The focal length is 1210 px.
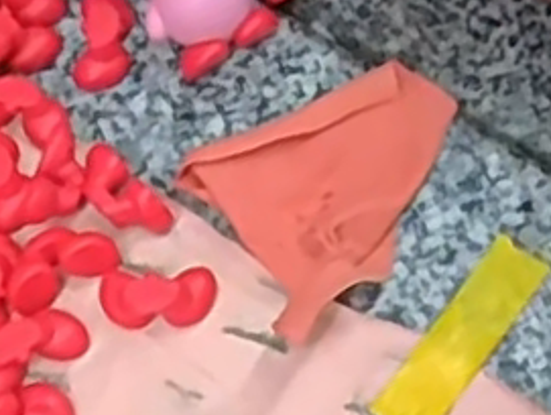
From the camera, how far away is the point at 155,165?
35.7cm

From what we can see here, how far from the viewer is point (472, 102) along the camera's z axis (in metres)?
0.363

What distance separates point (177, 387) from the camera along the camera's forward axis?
0.329 m

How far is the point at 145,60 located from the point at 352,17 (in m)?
0.066

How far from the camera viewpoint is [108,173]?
1.119 ft

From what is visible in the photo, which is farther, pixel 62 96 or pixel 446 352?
pixel 62 96

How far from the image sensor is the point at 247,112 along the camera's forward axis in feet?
1.183

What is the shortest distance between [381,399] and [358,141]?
2.87 inches

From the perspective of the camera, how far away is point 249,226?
0.341m

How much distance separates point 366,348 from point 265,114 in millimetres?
78

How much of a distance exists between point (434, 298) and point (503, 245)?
2.5cm

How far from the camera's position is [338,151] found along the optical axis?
34.4 cm

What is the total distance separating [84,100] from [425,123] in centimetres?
10.3

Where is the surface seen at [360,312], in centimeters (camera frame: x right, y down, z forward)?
(2.4, 2.9, 33.7)

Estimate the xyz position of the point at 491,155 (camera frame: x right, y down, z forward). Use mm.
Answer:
(63, -15, 349)

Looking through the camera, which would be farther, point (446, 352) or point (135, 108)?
point (135, 108)

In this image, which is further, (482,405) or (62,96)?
(62,96)

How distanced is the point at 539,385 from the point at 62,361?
0.425ft

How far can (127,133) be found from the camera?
361 millimetres

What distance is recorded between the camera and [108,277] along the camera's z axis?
0.338 meters

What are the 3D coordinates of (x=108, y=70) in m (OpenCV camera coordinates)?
(-0.050, -0.041, 0.364)
